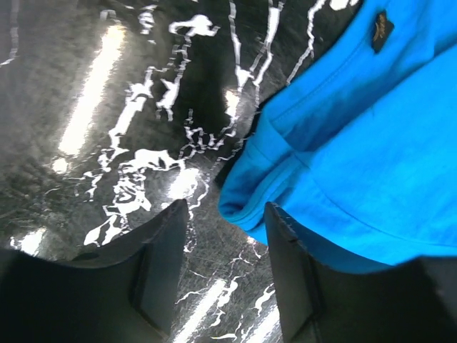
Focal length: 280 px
### Seen through the back of a slide of this image, which side holds the blue cloth at pixel column 353, row 146, right or left?
left

### Turning the camera which way, left or right, would fail to move the blue cloth at pixel column 353, row 146 toward the centre of the frame?
left

### Does the small dark tag at pixel column 384, row 26 fall inside the left half of the frame?
no

